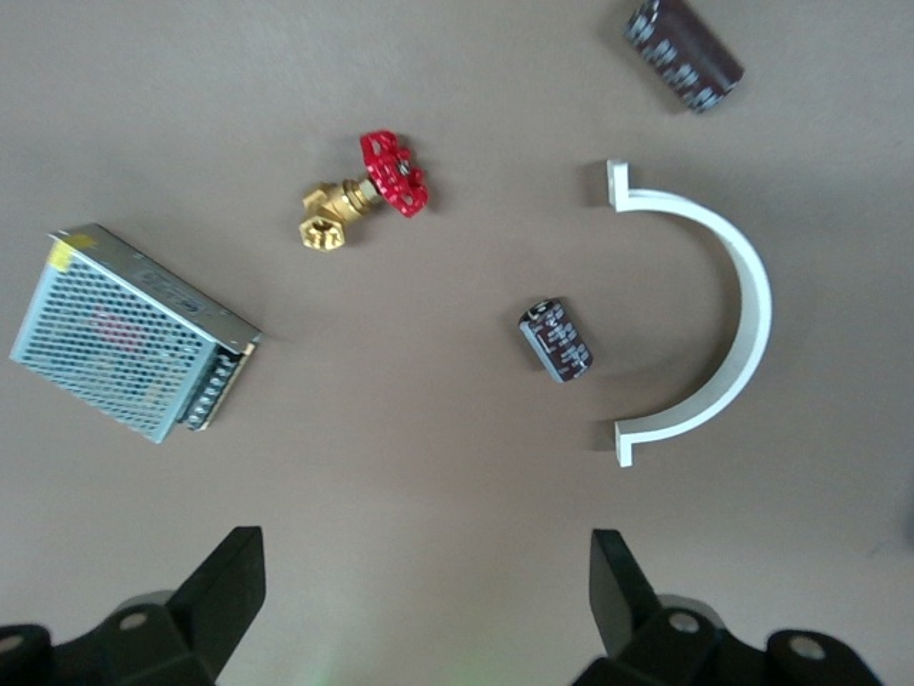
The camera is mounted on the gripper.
Question: Required end-effector translation to the white curved bracket near (760, 315)? Measure in millimetres. Format: JSON Positive means left and up and forward.
Answer: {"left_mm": -189, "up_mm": 68, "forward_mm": 172}

Question: Say whether I should move up or down, in my camera's view, to point at the red-handled brass valve near (379, 186). Format: JSON
Answer: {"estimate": "up"}

Question: Checking: how far is the red-handled brass valve near (379, 186) from my camera right now? Measure in millimetres. Format: JSON
Answer: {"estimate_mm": 295}

Question: what's the side-to-side gap from the fingers to the red-handled brass valve near (379, 186)
Measure in millimetres. Format: JSON Count left as positive.
Answer: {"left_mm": 34}

